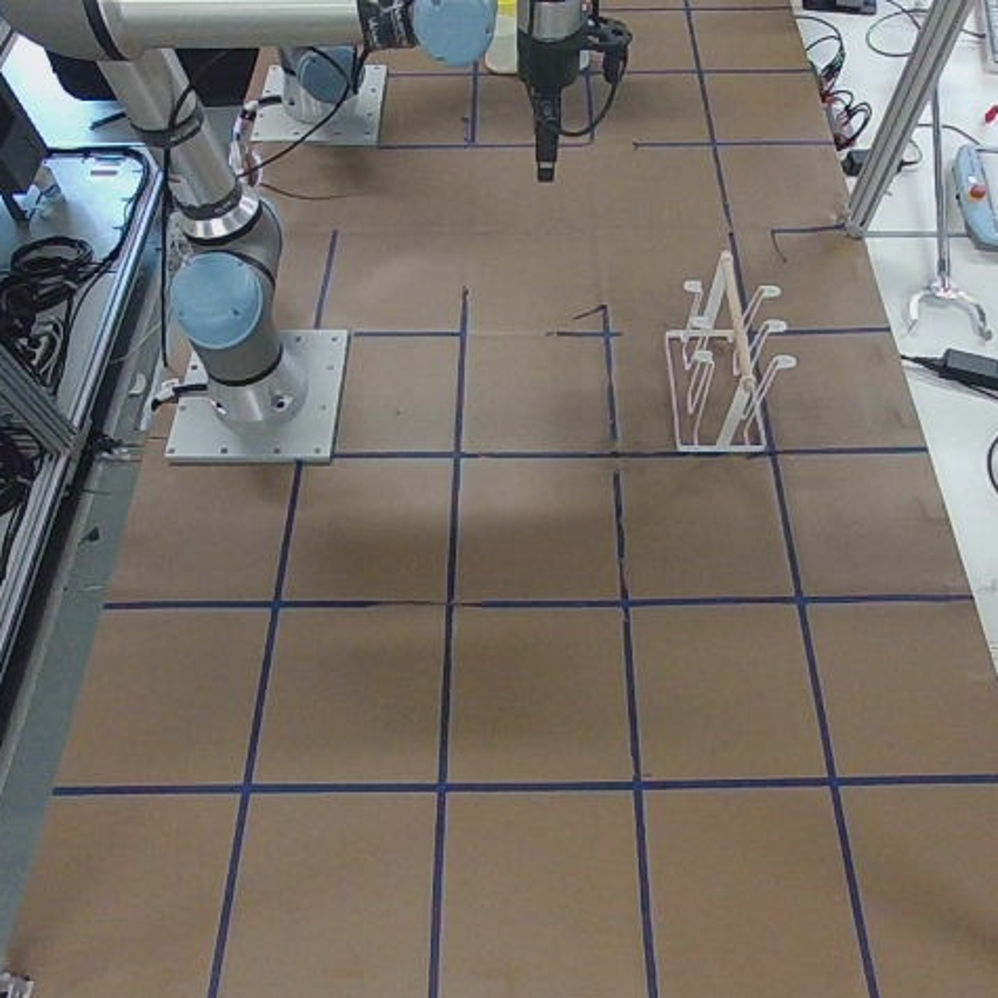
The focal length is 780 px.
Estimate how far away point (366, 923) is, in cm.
87.7
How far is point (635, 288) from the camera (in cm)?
134.7
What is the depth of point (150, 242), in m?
2.426
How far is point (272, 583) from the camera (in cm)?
108.1
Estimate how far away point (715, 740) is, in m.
0.971
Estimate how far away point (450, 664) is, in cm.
102.1
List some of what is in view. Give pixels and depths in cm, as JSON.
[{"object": "aluminium frame post", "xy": [938, 43], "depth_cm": 109.8}, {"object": "black power adapter", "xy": [965, 362], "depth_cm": 133.0}]
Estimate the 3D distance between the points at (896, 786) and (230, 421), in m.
1.046
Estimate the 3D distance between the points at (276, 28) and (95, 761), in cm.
85.8
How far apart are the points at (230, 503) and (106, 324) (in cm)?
136.7
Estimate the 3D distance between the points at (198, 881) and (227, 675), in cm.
24.2
